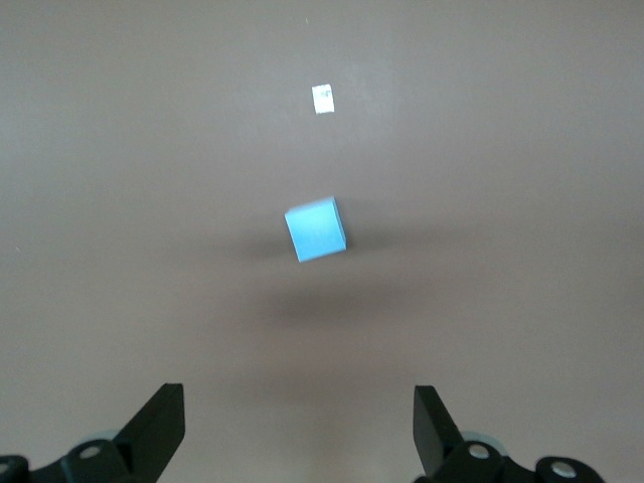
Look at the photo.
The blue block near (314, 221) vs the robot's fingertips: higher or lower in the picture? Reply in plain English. The blue block near (314, 221) is higher in the picture.
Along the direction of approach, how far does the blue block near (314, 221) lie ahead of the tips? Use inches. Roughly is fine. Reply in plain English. The remaining forward travel before the fingers are even with the blue block near (314, 221) is 12 in.
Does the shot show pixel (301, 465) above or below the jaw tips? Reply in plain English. Pixel (301, 465) appears below the jaw tips in the shot.
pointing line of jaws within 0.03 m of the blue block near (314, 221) no
